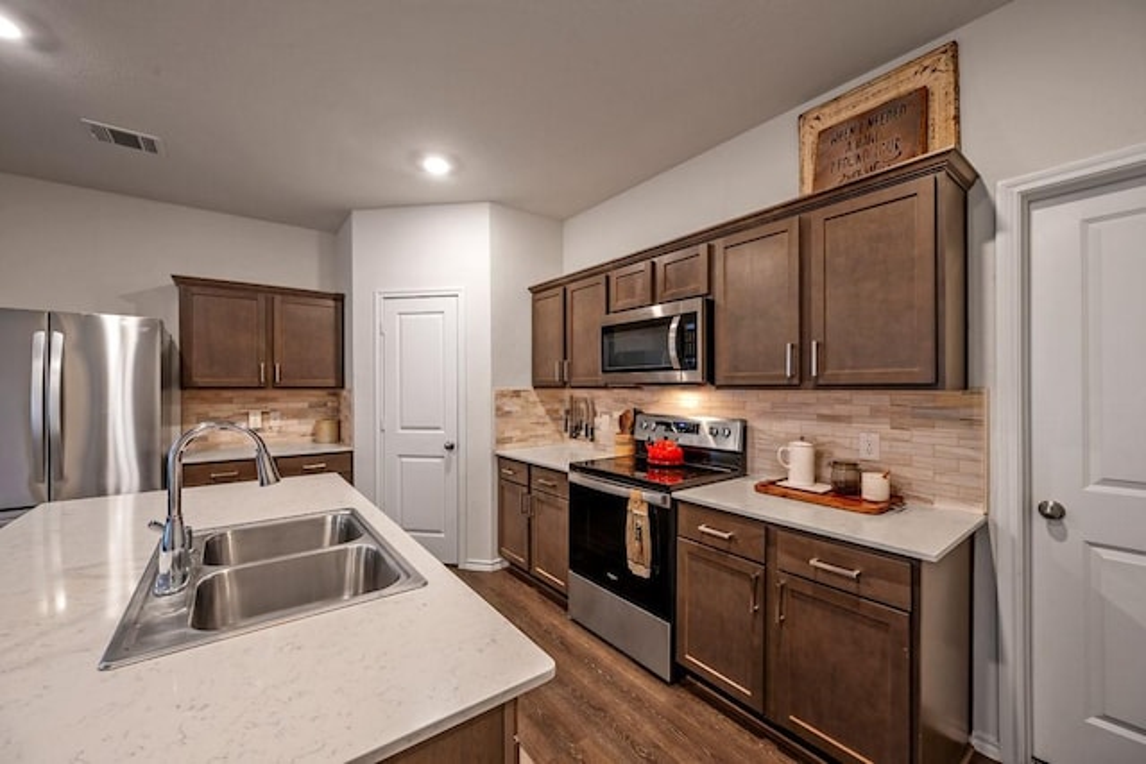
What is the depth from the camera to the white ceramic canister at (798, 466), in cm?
230.1
